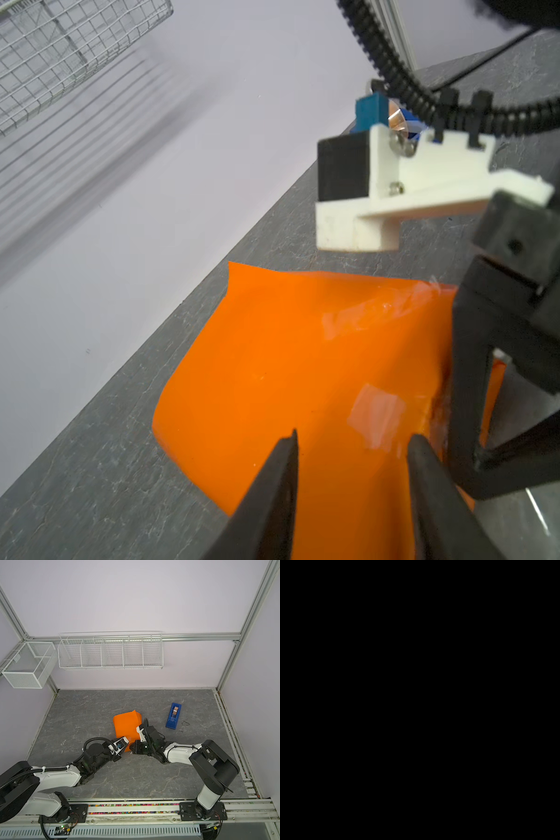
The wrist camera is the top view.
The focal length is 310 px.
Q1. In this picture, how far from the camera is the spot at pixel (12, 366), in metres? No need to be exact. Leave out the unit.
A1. 0.50

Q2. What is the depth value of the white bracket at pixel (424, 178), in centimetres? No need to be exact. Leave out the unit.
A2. 11

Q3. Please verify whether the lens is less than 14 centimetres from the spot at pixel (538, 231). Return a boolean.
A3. True

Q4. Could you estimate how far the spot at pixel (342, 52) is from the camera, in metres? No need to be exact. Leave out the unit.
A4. 0.61

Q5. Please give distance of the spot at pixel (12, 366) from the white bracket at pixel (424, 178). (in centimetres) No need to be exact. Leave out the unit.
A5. 57

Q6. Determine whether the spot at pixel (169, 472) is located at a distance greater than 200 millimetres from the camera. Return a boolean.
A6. True

